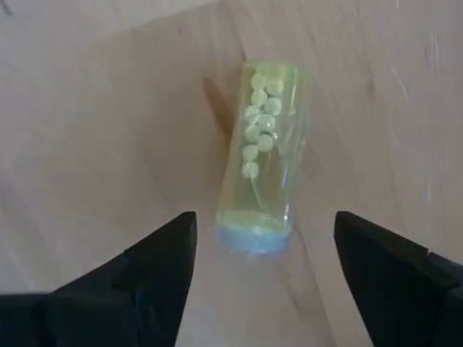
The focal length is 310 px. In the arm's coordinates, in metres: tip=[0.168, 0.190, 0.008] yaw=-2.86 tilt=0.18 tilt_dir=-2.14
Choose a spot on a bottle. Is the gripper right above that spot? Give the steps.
Bottle: pixel (261, 155)
Spot straight below the gripper: (272, 219)
Offset right in the image ≈ -0.003 m
Offset up in the image ≈ 0.023 m
Image right, in the arm's axes = (cos(yaw), sin(yaw)) = (cos(-2.86), sin(-2.86)) = (-0.961, -0.278)
Image up, in the arm's axes = (-sin(yaw), cos(yaw)) = (0.278, -0.961)
Move = offset right × image right + offset up × image up = -0.003 × (-0.961, -0.278) + 0.023 × (0.278, -0.961) = (0.009, -0.021) m
Goal = tip + move = (0.168, 0.190) + (0.009, -0.021) = (0.177, 0.169) m
Distance to move = √(0.009² + (-0.021)²) = 0.023 m
Lined up (within 0.02 m)? 0.023 ≥ 0.02, so no
